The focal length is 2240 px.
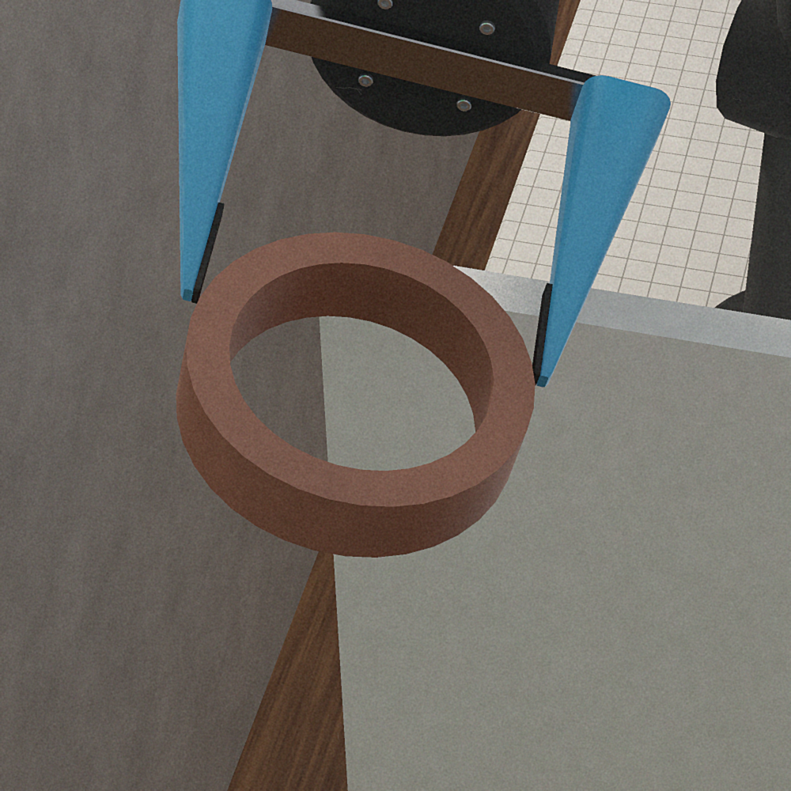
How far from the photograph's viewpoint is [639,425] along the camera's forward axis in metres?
0.867

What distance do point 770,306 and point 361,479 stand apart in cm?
45.9

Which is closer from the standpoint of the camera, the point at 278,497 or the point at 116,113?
the point at 278,497

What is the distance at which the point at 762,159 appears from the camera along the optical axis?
39.07 inches

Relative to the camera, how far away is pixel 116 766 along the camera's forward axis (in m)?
1.492

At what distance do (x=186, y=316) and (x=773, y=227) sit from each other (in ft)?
1.864

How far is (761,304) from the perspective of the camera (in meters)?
1.028

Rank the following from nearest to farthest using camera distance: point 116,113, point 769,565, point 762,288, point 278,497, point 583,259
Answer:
point 278,497 → point 583,259 → point 769,565 → point 762,288 → point 116,113

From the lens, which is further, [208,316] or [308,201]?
[308,201]

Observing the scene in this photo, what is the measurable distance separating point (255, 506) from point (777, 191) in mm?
435

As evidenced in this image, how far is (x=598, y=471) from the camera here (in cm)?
89.1

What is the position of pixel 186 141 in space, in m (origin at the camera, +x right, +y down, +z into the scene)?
(-0.064, -0.077, 0.683)

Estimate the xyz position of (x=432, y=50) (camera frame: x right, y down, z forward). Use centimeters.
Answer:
(1.2, -11.2, 73.1)

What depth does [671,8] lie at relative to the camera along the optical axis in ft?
4.340

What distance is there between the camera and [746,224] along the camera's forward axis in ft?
3.885

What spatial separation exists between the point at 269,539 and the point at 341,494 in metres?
1.200

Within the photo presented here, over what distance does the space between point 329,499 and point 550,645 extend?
1.288ft

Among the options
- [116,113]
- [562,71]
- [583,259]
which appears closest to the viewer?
[583,259]

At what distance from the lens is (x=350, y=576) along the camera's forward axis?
978mm

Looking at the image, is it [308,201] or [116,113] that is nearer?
[116,113]

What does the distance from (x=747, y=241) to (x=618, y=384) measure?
34.3 cm

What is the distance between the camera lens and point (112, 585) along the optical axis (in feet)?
4.650

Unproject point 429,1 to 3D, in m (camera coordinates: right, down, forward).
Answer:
(0.011, -0.127, 0.724)
